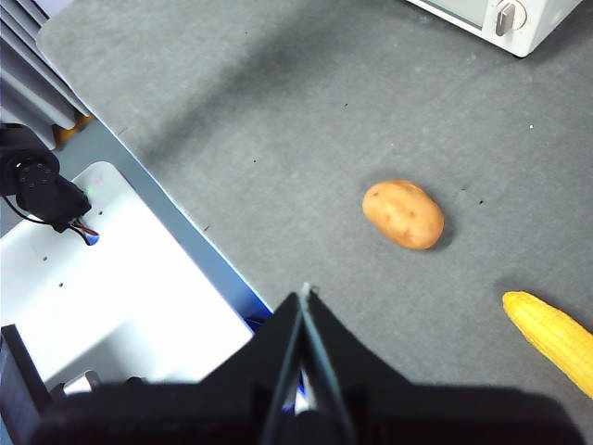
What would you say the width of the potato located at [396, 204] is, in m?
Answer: ~0.060 m
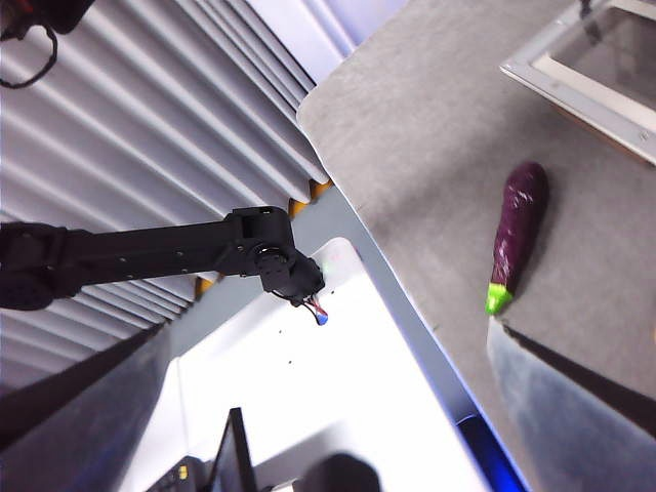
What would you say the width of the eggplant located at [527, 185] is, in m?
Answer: ~0.038 m
